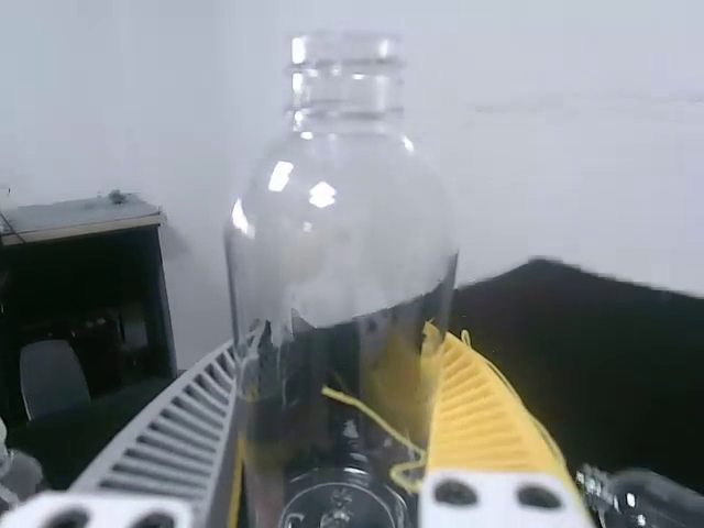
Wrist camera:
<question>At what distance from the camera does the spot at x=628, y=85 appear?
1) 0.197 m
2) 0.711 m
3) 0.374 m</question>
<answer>3</answer>
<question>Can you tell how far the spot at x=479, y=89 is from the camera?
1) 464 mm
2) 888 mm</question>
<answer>1</answer>
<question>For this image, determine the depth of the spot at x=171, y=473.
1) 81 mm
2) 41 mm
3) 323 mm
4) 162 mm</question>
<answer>1</answer>
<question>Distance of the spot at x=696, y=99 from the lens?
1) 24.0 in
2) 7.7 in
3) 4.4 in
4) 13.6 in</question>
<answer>4</answer>
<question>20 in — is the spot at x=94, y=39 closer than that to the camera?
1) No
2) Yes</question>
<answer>1</answer>
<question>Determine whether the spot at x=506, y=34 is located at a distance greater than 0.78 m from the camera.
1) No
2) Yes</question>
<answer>1</answer>
